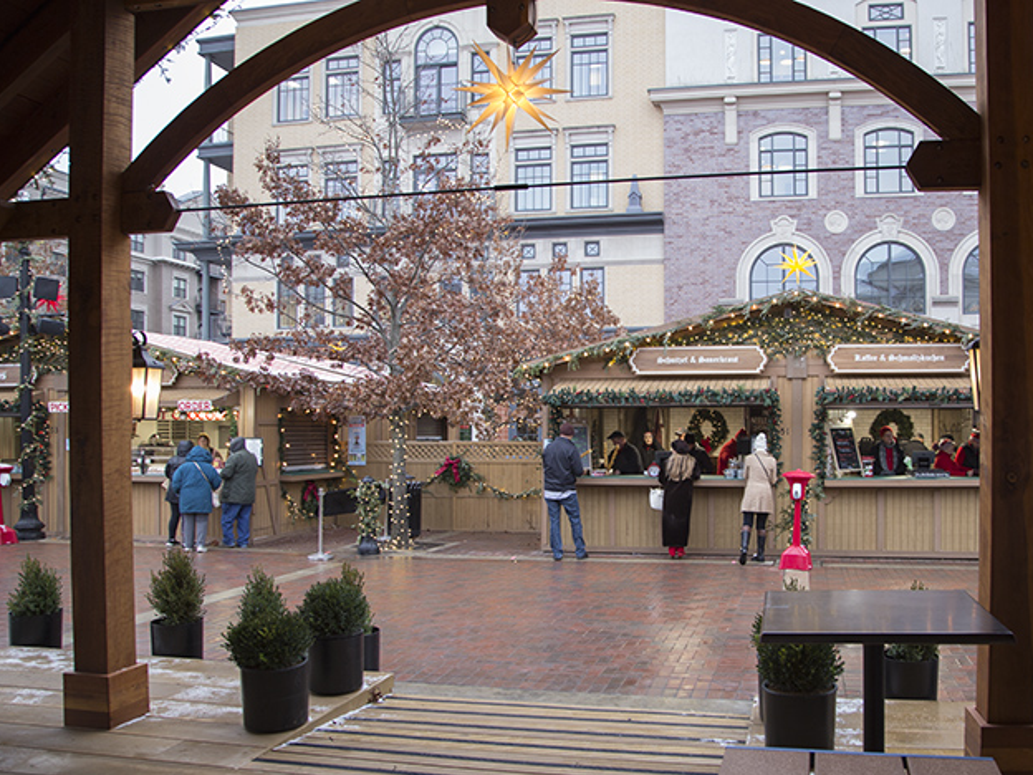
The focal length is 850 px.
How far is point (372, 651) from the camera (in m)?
5.66
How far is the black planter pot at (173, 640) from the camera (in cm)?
599.2
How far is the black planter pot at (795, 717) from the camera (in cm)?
389.5
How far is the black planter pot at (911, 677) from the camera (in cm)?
484.4
